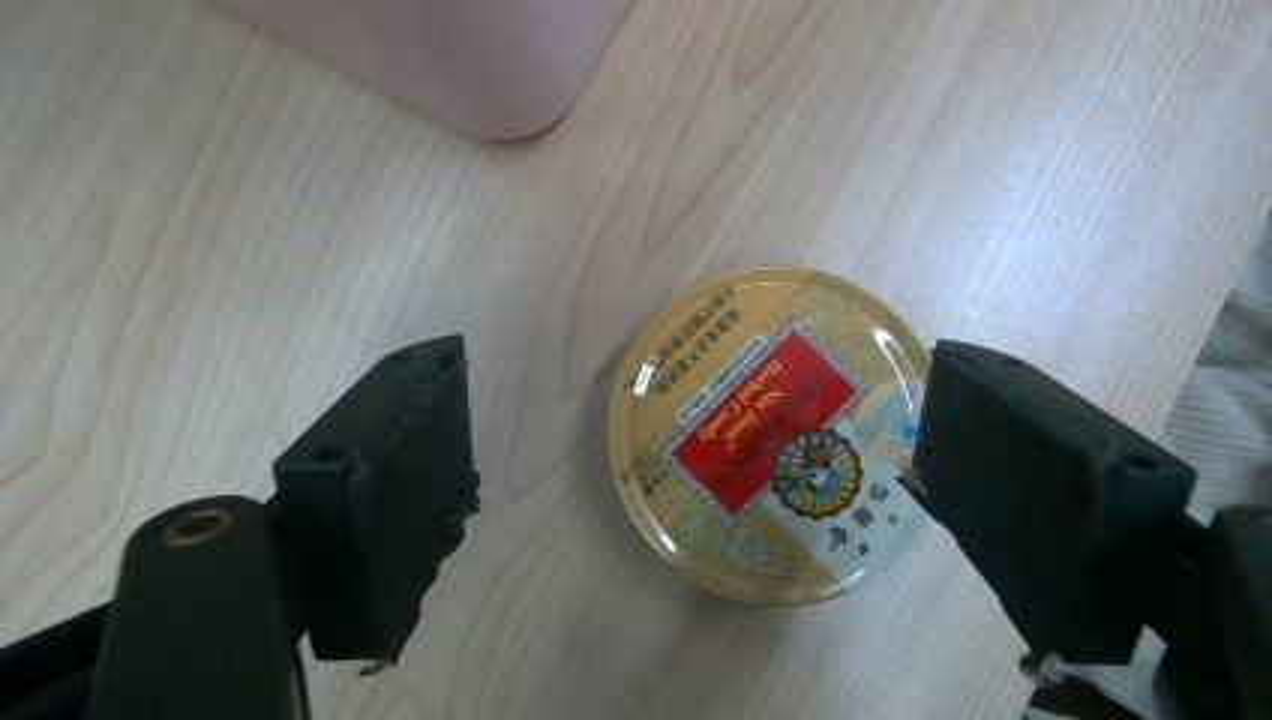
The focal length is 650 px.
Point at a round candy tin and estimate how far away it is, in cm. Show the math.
Pixel: (775, 367)
Opposite edges: (763, 601), (770, 271)
Size in the image = √((770 − 763)² + (601 − 271)²) = 330 px
Actual size ≈ 6.7 cm
Distance = focal length × actual size ÷ size in the image = 650 × 6.7 ÷ 330 = 13.2 cm
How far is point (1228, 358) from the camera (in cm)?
20.3
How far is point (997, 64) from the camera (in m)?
0.159
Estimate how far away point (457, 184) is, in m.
0.168
